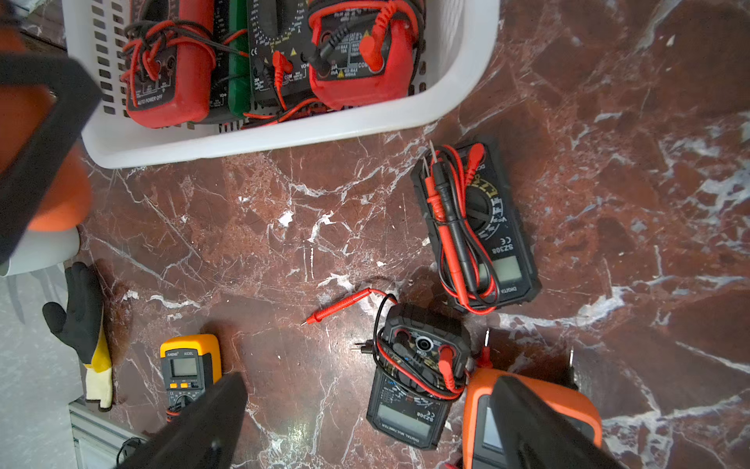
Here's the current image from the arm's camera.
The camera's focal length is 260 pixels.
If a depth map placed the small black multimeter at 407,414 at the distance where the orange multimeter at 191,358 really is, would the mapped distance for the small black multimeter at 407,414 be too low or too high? too high
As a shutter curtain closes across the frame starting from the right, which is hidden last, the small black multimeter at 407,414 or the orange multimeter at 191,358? the orange multimeter
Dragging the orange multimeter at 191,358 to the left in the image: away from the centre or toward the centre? away from the centre
